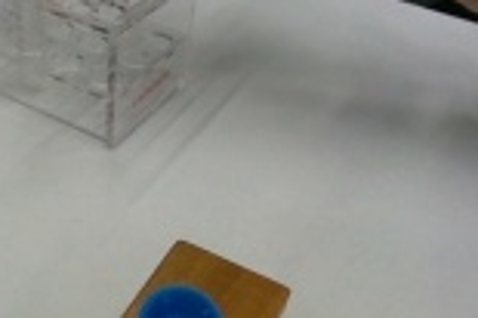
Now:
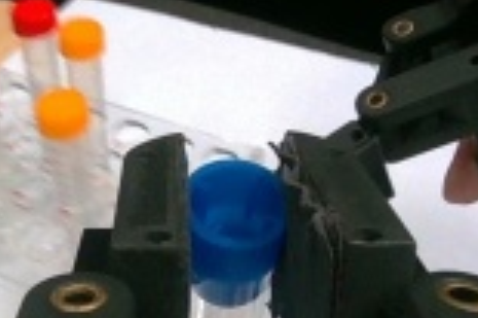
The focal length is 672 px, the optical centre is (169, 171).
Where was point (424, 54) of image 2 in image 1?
moved
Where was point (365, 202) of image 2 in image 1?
on the gripper
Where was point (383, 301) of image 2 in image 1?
on the gripper
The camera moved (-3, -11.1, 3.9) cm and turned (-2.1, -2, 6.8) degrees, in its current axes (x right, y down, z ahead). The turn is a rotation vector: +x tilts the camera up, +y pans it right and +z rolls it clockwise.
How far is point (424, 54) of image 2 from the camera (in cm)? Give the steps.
Same point in image 1: it moved, so can't triangulate
Estimated depth: about 17.2 cm
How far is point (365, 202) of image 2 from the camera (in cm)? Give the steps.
Same point in image 1: it moves with the camera, so can't triangulate
Estimated depth: about 8.0 cm
